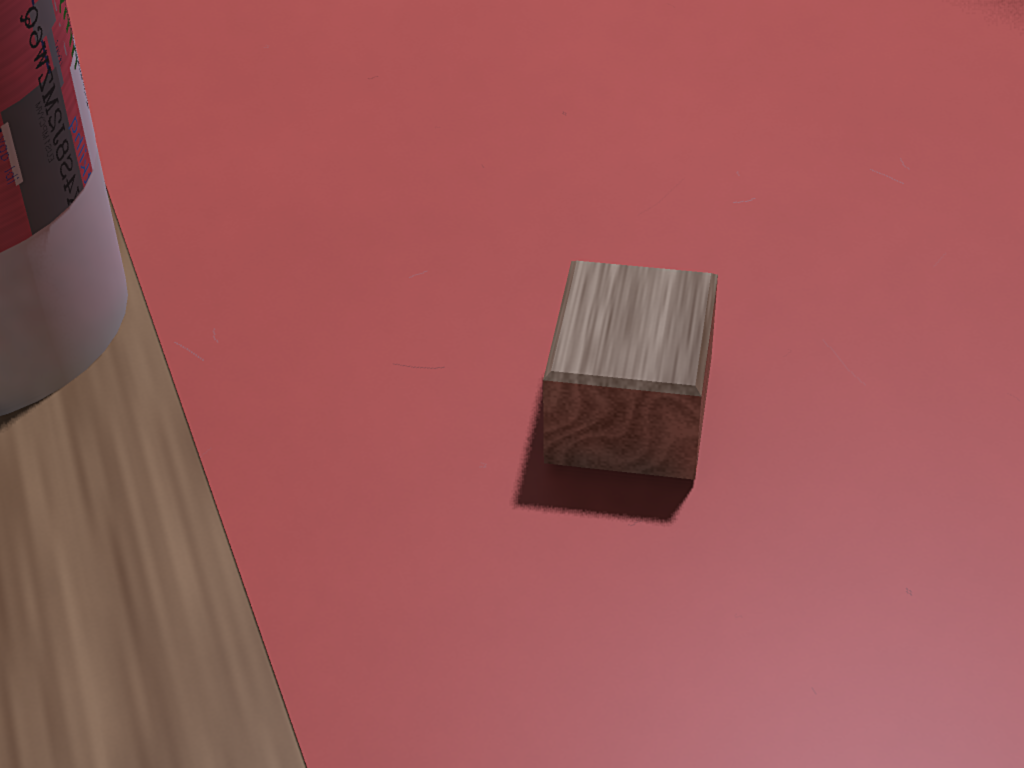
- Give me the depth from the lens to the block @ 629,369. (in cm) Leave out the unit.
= 33.7
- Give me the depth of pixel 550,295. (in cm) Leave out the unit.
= 39.4
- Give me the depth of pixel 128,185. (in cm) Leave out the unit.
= 42.9
